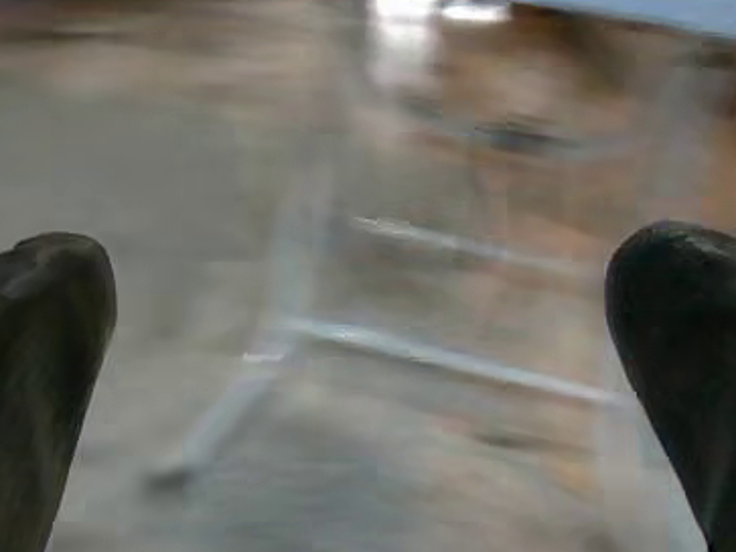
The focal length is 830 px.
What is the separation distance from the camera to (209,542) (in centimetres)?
88.8

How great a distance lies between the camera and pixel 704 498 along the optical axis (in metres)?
0.084

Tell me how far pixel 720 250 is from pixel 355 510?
0.882 m

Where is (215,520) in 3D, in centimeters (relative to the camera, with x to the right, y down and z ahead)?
(-16.4, 26.2, 90.4)

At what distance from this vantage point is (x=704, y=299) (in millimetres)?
85

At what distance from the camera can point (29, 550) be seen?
0.083 m

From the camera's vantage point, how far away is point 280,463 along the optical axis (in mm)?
965

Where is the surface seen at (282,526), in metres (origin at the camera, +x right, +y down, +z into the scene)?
(-0.092, 0.268, 0.909)

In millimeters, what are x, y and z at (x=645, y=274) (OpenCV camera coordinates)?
(32, 0, 99)

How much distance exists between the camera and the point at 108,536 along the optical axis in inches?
34.67

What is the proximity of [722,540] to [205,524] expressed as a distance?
0.880 metres

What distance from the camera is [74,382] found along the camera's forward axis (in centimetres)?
9.2

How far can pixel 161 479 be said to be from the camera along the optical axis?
93.1 centimetres

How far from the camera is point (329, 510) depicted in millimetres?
928
